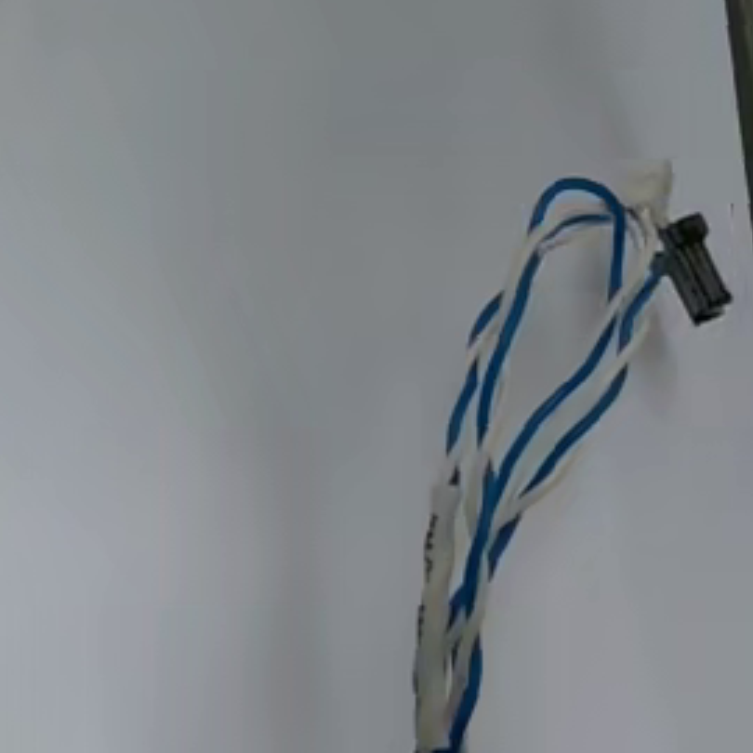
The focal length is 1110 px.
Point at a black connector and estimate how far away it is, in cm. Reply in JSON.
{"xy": [687, 255], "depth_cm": 14.5}
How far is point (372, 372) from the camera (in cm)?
15.1
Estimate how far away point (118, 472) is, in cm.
15.6
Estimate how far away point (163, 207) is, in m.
0.15
